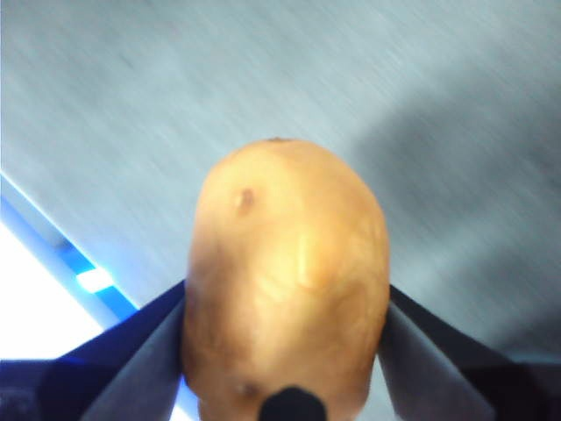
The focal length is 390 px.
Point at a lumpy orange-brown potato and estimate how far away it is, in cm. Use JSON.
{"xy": [287, 294], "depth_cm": 8.3}
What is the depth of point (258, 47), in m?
0.24
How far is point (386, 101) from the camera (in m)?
0.24
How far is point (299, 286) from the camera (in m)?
0.08
